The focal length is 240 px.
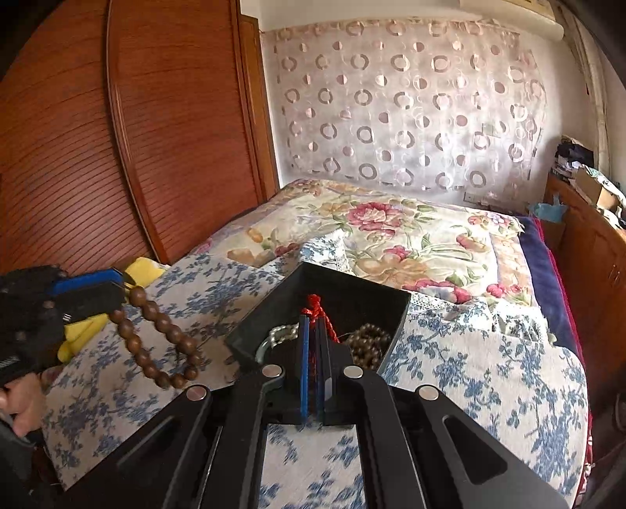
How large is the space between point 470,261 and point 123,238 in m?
1.296

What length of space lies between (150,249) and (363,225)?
0.911 metres

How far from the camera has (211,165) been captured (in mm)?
992

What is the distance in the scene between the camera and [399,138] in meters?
1.637

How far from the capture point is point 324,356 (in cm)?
8.8

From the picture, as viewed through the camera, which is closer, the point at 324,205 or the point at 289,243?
the point at 289,243

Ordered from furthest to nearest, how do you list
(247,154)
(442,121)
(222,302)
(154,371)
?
1. (442,121)
2. (247,154)
3. (222,302)
4. (154,371)

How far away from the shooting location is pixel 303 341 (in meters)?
0.098

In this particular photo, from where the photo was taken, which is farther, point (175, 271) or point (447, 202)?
point (447, 202)

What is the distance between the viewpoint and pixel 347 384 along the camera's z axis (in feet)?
0.245

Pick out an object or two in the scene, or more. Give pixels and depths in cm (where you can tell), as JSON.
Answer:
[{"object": "wooden wardrobe", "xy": [78, 157]}, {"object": "box", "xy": [250, 333], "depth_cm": 22.3}, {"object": "red string bracelet", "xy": [313, 304]}]

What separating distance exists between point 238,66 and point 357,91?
104.3cm

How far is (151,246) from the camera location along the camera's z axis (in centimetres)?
81.7

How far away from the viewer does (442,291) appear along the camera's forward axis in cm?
62.7

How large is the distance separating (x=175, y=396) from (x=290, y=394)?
0.216 metres

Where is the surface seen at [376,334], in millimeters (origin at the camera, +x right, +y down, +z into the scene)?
(66, 72, 233)

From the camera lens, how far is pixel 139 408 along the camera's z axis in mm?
183

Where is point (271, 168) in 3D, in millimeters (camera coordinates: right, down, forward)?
(-388, -925, 2176)
